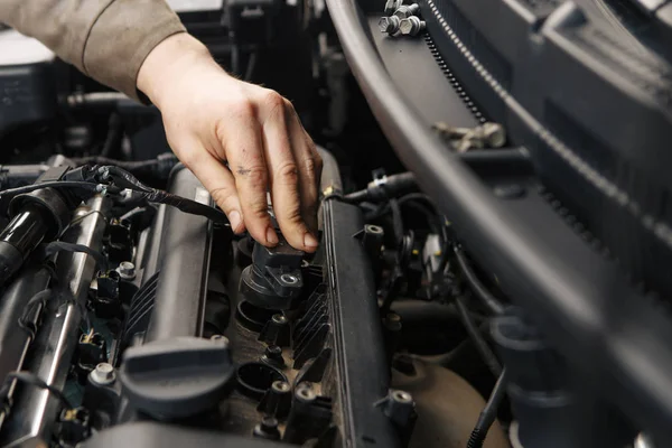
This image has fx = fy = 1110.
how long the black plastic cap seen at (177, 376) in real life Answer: 66 mm.
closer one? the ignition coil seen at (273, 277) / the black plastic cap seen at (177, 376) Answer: The black plastic cap.
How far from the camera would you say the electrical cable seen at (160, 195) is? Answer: 822 mm.
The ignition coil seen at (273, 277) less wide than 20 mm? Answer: No.
